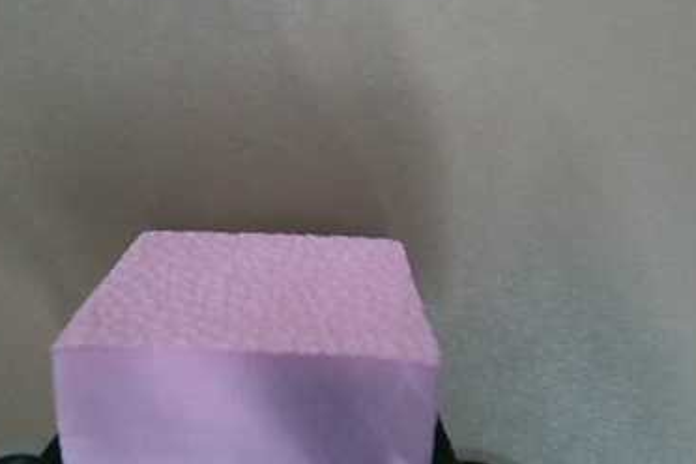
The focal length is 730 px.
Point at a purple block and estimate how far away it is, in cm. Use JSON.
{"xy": [247, 378], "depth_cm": 10.9}
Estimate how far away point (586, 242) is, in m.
0.170
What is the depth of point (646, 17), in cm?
16.1
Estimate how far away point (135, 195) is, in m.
0.173
